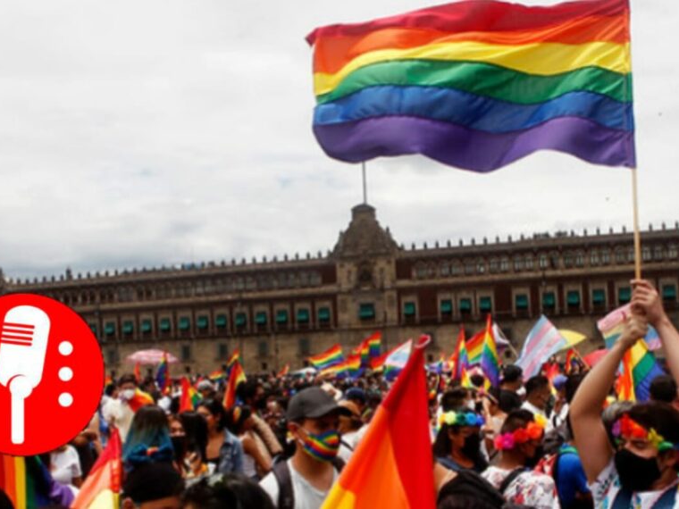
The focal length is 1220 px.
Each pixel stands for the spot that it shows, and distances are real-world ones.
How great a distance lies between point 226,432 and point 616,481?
12.2 ft

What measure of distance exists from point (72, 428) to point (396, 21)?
113 inches

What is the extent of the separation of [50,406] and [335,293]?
65.5 m

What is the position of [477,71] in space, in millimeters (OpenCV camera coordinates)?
(730, -967, 6433)

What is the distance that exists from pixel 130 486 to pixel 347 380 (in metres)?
25.9

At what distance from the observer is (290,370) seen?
69.7 metres

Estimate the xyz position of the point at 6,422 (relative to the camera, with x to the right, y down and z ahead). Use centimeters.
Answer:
(-129, 65, 480)

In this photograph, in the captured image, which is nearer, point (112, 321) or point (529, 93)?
point (529, 93)

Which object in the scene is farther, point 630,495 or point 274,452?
point 274,452

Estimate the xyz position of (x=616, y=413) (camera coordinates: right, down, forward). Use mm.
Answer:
(957, 549, 4189)

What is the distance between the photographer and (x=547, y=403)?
37.7ft

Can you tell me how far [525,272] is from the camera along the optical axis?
6801 cm

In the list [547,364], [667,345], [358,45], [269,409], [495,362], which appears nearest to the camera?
[667,345]

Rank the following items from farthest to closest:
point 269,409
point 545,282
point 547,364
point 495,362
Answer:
point 545,282
point 547,364
point 495,362
point 269,409

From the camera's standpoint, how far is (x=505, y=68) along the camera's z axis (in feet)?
20.8

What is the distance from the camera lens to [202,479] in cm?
373

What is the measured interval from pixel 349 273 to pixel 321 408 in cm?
6517

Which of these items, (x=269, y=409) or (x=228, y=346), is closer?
(x=269, y=409)

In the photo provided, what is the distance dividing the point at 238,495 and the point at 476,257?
66.4m

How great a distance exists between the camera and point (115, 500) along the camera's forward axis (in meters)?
4.86

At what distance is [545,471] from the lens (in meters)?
5.40

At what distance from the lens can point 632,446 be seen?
13.2 ft

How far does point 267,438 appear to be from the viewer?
7703mm
